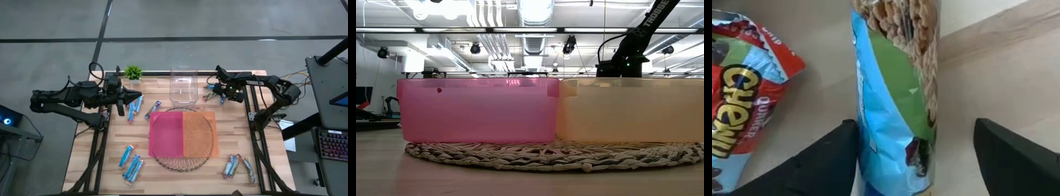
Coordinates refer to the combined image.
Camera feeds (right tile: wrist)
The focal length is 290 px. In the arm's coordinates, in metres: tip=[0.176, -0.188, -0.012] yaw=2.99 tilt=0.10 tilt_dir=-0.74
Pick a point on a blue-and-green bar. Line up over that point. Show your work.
Blue-and-green bar: at (893, 105)
Going straight down, the gripper lands at: (923, 134)
Offset right in the picture ≈ -0.009 m
Offset up in the picture ≈ 0.021 m
Picture right, in the arm's axes = (cos(yaw), sin(yaw)) = (cos(2.99), sin(2.99)) = (-0.989, 0.151)
Picture up, in the arm's axes = (-sin(yaw), cos(yaw)) = (-0.151, -0.989)
Move = offset right × picture right + offset up × picture up = -0.009 × (-0.989, 0.151) + 0.021 × (-0.151, -0.989) = (0.006, -0.022) m
Target = tip + move = (0.176, -0.188) + (0.006, -0.022) = (0.182, -0.210) m
Distance to move = √(0.006² + (-0.022)²) = 0.023 m
Lined up already (within 0.02 m)? 0.023 ≥ 0.02, so no
